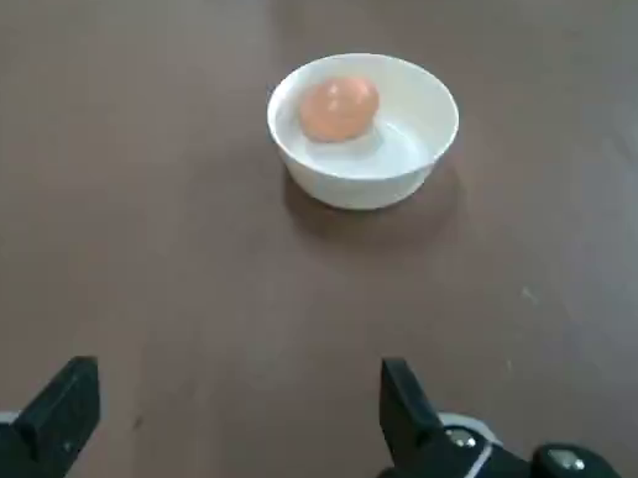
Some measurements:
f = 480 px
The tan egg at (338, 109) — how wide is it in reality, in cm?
5.5 centimetres
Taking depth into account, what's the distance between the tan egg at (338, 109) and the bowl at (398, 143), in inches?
2.0 inches
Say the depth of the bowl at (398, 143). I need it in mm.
343 millimetres
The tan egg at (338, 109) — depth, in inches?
13.2 inches
